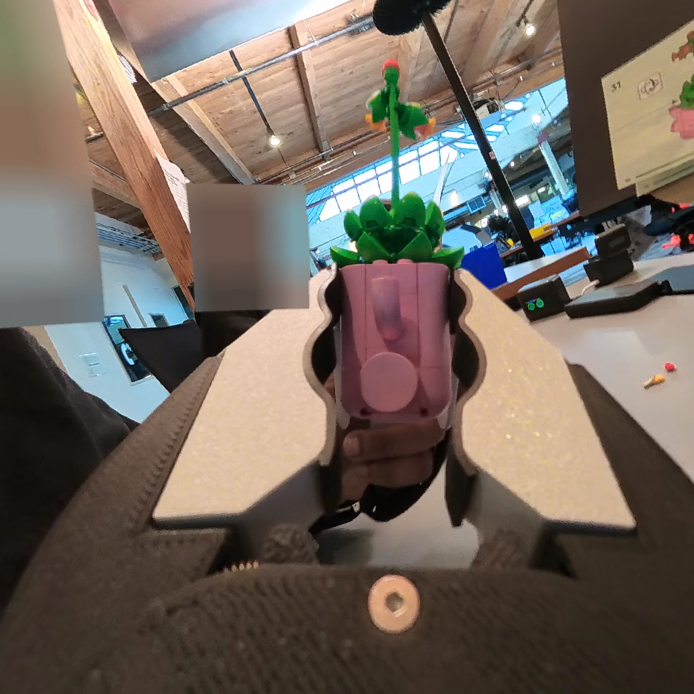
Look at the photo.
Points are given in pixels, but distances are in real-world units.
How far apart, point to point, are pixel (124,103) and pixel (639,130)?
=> 237.0 centimeters
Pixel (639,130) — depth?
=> 29.2 centimeters
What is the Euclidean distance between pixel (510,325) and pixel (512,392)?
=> 2.3 centimeters
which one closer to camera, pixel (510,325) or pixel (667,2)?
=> pixel (510,325)
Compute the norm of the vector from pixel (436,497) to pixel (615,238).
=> 62.3 centimeters
